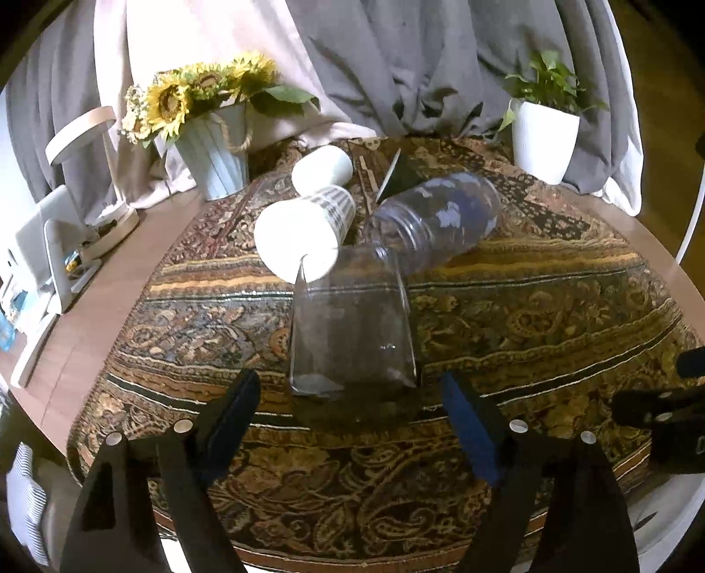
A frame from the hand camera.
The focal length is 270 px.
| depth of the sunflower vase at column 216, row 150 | 36.1 cm. |
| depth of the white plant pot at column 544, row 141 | 31.6 cm. |
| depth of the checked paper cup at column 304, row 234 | 19.6 cm. |
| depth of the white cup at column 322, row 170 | 32.3 cm. |
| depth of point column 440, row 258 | 19.6 cm. |
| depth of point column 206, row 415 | 7.3 cm. |
